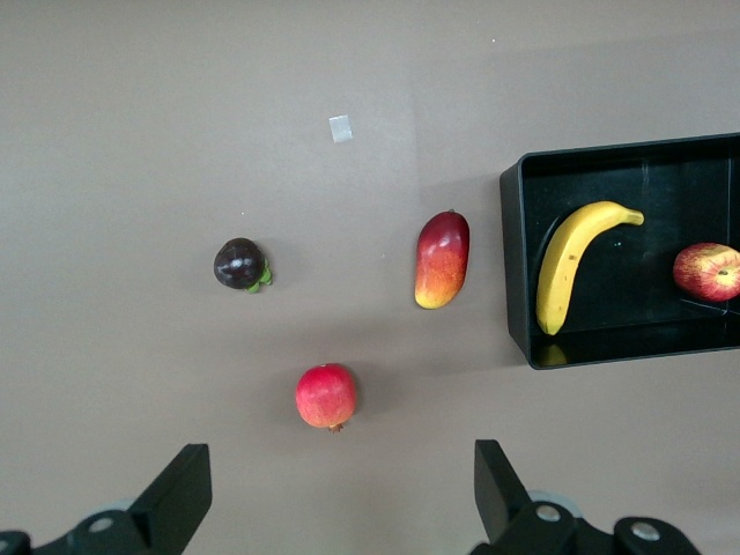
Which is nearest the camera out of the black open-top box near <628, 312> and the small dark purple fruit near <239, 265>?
The small dark purple fruit.
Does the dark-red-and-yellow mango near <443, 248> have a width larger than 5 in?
Nope.
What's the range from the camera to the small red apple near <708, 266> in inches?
21 in.
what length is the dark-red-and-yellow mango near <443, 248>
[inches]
5 in.
